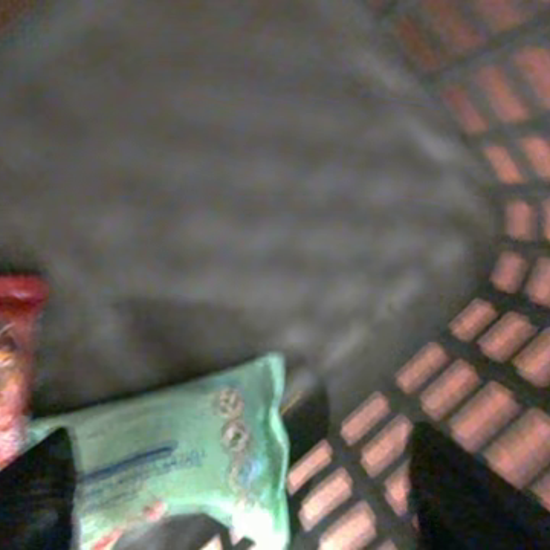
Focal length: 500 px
Query: Do we move right or left to line up with the crinkled teal snack pouch at (181, 448)?
Result: Left
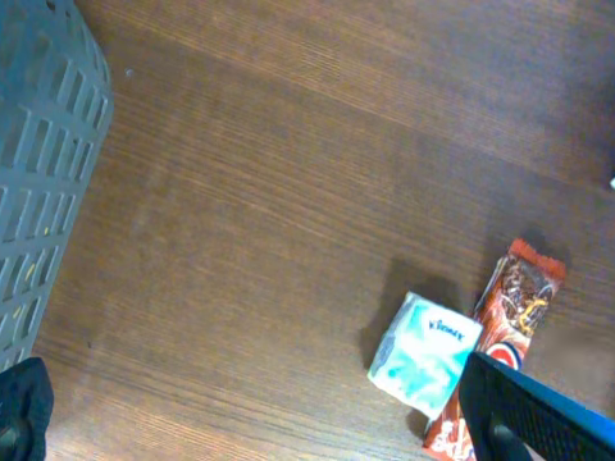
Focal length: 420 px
Query: Do we move right or left to line up with the long red-brown chocolate bar wrapper?
Result: Right
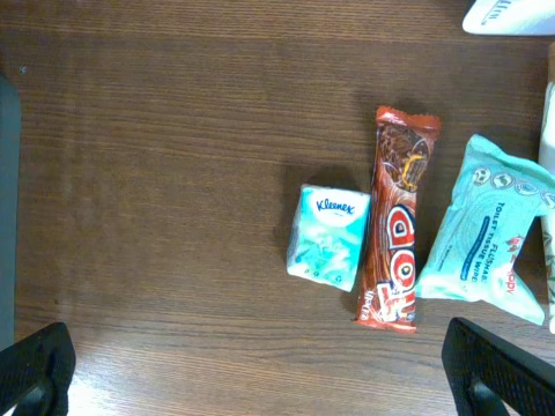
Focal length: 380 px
Query: Do we move right or left to line up with the small light-blue tissue packet?
Result: Right
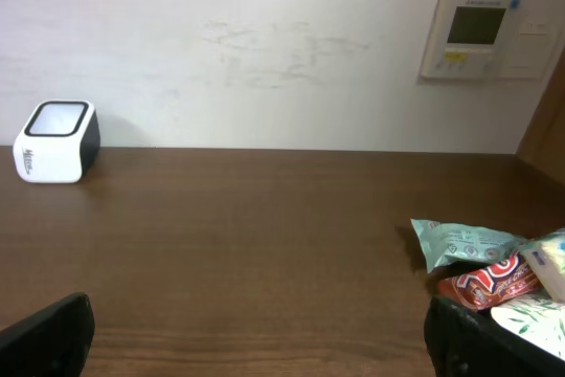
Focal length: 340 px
Query: Do we move right or left to line up with the snack packet at (487, 287)?
Result: Right
